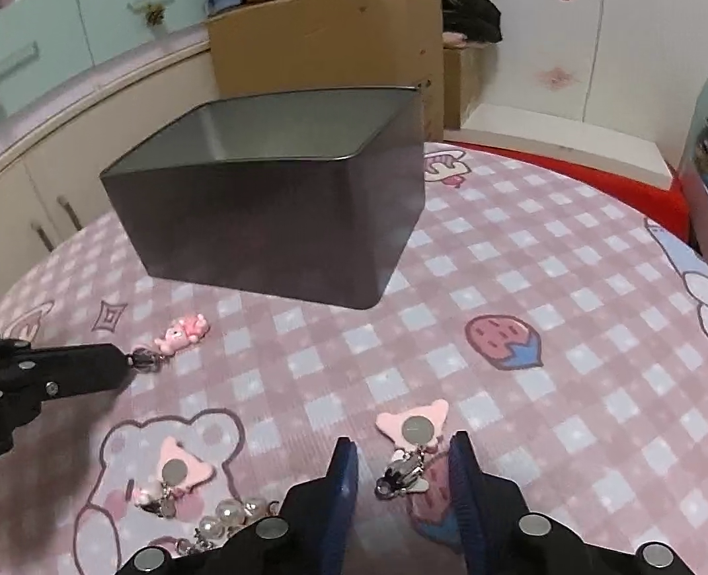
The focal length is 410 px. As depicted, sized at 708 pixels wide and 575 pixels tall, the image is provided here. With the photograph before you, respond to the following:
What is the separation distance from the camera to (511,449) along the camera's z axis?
0.118 metres

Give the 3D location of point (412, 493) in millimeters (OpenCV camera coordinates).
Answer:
(17, 63, 113)

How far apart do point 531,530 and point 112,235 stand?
31.5 cm

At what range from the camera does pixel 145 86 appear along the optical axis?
72.2 centimetres

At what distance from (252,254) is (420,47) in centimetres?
81.8

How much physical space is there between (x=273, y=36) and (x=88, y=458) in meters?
0.844

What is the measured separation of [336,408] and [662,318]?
0.150 meters

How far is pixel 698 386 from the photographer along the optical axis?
119mm

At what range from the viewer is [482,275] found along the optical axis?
180mm

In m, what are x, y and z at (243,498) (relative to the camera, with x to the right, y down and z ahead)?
(-0.038, 0.067, 0.119)

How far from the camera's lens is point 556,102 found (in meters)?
1.200

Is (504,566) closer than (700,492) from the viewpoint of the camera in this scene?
Yes

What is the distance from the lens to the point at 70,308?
0.214 metres

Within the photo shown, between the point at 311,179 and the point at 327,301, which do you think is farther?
the point at 327,301

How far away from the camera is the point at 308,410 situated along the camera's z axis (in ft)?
0.462

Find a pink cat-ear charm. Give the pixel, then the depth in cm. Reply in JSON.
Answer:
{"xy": [415, 427], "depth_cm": 12.9}

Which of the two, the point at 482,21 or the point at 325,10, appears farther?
the point at 482,21

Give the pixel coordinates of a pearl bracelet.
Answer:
[232, 521]

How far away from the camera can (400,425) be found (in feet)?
0.427
